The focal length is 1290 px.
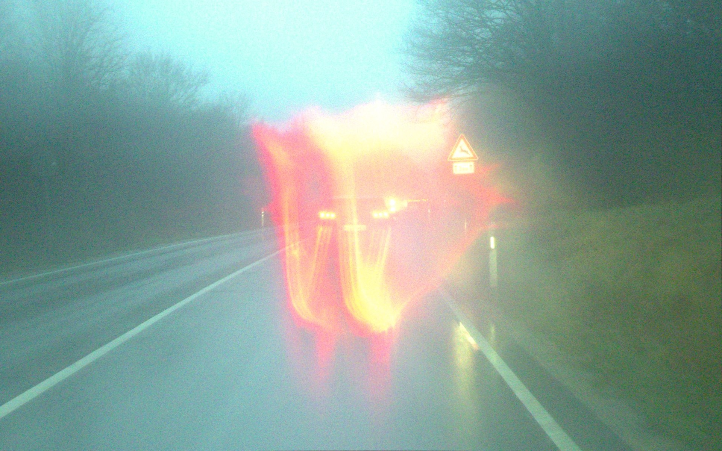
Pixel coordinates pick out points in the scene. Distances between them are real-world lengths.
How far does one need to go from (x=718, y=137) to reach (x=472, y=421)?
9994 mm

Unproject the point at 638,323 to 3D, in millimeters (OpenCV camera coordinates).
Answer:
(3189, 1155, 14667)

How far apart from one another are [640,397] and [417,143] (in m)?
25.7

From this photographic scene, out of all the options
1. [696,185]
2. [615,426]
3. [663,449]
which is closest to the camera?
[663,449]

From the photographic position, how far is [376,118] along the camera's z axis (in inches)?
1395

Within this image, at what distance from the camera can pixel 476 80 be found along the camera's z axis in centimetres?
3514

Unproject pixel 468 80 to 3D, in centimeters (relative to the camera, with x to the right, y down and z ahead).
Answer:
(300, -382, 3524)

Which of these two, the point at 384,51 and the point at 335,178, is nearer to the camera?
the point at 335,178

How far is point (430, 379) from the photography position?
35298 millimetres

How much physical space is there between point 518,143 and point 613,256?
14.5 metres

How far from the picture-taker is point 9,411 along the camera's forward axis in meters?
8.92

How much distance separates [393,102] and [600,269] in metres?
16.1

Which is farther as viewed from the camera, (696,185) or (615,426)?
(696,185)

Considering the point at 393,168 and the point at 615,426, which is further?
the point at 393,168

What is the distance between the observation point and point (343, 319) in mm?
26060

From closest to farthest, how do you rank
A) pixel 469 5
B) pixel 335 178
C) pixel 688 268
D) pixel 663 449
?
pixel 663 449
pixel 688 268
pixel 335 178
pixel 469 5

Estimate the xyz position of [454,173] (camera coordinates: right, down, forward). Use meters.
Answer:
(2.62, -1.28, 35.42)

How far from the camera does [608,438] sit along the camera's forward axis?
8.60 metres

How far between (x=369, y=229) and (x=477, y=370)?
10.6m

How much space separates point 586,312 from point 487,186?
735 inches

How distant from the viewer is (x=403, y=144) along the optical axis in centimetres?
3541

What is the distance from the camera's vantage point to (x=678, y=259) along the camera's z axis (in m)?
16.6

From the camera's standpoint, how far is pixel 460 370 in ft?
116
